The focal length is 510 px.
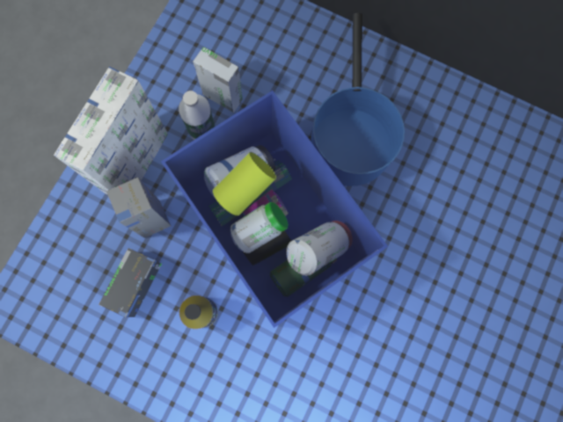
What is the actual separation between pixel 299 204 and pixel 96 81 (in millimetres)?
1394

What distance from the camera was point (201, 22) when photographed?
1.28m

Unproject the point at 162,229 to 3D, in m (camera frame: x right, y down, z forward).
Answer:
(-0.273, 0.043, 1.168)

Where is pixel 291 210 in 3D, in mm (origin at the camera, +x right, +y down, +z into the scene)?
(24, -1, 1184)

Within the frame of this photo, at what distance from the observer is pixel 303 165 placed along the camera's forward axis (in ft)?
3.72

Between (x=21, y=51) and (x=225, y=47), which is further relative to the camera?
(x=21, y=51)

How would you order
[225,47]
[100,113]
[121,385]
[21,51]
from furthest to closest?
[21,51]
[225,47]
[121,385]
[100,113]

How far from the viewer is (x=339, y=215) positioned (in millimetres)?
1123

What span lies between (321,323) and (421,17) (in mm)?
728

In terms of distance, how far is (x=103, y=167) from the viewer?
3.194ft

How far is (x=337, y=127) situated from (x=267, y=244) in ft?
1.14

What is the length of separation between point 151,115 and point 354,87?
44.6cm

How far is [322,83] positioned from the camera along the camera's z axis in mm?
1254

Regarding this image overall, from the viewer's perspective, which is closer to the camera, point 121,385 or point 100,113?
point 100,113

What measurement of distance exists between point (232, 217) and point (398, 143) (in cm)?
40.7

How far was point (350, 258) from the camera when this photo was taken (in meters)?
1.16

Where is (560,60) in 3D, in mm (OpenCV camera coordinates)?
(587, -317, 1071)

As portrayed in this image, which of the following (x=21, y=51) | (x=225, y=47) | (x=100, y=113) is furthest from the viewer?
(x=21, y=51)

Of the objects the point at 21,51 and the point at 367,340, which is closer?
the point at 367,340

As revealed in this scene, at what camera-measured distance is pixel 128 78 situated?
0.94 meters

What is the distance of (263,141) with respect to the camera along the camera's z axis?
1.22 metres

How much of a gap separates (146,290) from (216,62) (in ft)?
1.70

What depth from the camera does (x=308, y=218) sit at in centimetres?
118.1
